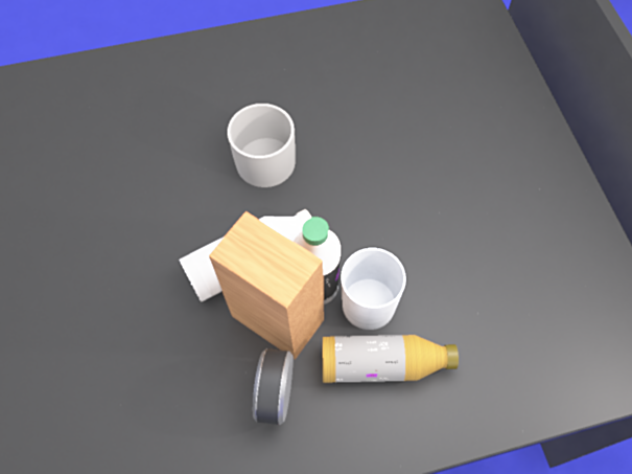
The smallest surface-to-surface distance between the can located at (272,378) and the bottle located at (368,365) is 0.037 m.
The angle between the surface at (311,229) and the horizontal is 0 deg.
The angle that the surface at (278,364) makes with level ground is 23 deg.
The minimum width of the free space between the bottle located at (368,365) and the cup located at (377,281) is 0.017 m.
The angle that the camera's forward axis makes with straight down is 26 deg.
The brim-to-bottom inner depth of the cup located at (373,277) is 0.089 m.
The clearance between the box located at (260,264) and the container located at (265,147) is 0.143 m.
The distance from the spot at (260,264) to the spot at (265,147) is 0.337 m.
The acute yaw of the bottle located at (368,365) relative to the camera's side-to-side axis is 1 deg.
